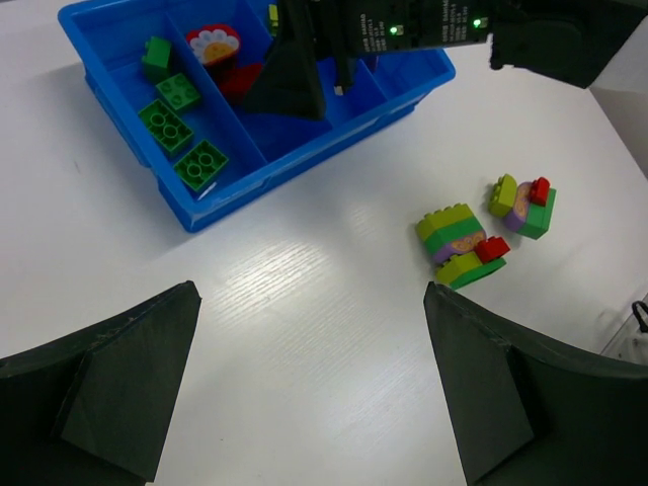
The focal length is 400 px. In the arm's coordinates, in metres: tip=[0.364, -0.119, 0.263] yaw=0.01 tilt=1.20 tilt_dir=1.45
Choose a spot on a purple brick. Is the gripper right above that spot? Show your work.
Purple brick: pixel (513, 220)
Spot straight below the gripper: (234, 339)
Offset right in the image ≈ 0.339 m
Offset up in the image ≈ 0.153 m
Image right, in the arm's axes = (cos(yaw), sin(yaw)) = (cos(0.01), sin(0.01)) = (1.000, 0.010)
Image up, in the arm's axes = (-sin(yaw), cos(yaw)) = (-0.010, 1.000)
Move = offset right × image right + offset up × image up = 0.339 × (1.000, 0.010) + 0.153 × (-0.010, 1.000) = (0.337, 0.156) m
New position = tip + move = (0.364, -0.119) + (0.337, 0.156) = (0.701, 0.037) m
Length of the move = √(0.337² + 0.156²) = 0.371 m
Lined up (within 0.02 m)? 0.371 ≥ 0.02, so no
